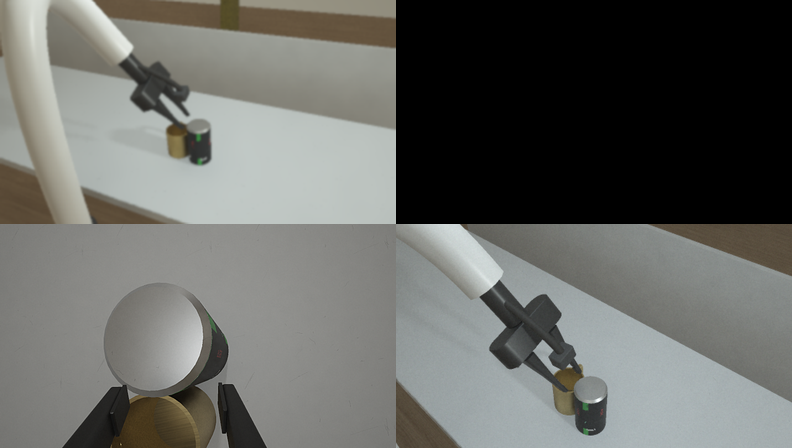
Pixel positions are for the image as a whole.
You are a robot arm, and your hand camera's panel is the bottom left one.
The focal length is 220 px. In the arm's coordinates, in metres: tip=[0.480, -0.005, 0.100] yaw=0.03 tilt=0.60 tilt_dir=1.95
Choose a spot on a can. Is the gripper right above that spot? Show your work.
Can: at (163, 341)
Going straight down, the gripper lands at: (215, 377)
Error right in the image ≈ -0.011 m
Error up in the image ≈ 0.026 m
Image right, in the arm's axes = (cos(yaw), sin(yaw)) = (cos(0.03), sin(0.03)) = (1.000, 0.030)
Image up, in the arm's axes = (-sin(yaw), cos(yaw)) = (-0.030, 1.000)
Move = error right · image right + error up · image up = -0.011 · (1.000, 0.030) + 0.026 · (-0.030, 1.000) = (-0.012, 0.026) m
Target = tip + move = (0.480, -0.005) + (-0.012, 0.026) = (0.468, 0.021) m
Distance to move = √((-0.012)² + 0.026²) = 0.029 m
Lined up (within 0.02 m)? 0.029 ≥ 0.02, so no
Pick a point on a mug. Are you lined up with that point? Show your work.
Mug: at (169, 421)
Going straight down, the gripper lands at: (215, 377)
Error right in the image ≈ -0.051 m
Error up in the image ≈ -0.045 m
Image right, in the arm's axes = (cos(yaw), sin(yaw)) = (cos(0.03), sin(0.03)) = (1.000, 0.030)
Image up, in the arm's axes = (-sin(yaw), cos(yaw)) = (-0.030, 1.000)
Move = error right · image right + error up · image up = -0.051 · (1.000, 0.030) + (-0.045) · (-0.030, 1.000) = (-0.050, -0.047) m
Target = tip + move = (0.480, -0.005) + (-0.050, -0.047) = (0.430, -0.052) m
Distance to move = √((-0.050)² + (-0.047)²) = 0.069 m
Lined up (within 0.02 m)? 0.069 ≥ 0.02, so no
